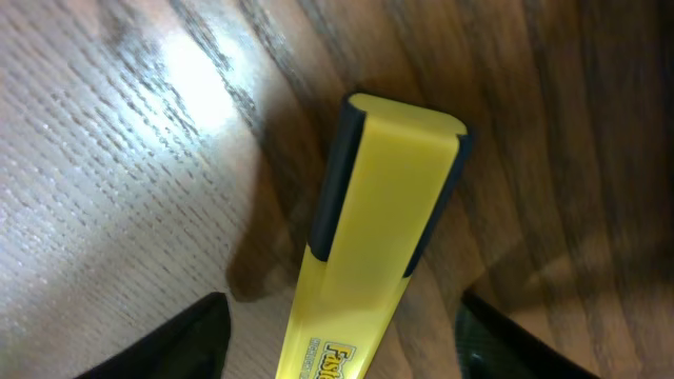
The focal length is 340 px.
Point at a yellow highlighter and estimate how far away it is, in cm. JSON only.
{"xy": [401, 146], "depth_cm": 5.6}
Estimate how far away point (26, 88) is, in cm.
7.0
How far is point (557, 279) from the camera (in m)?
0.088
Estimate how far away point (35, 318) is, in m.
0.113
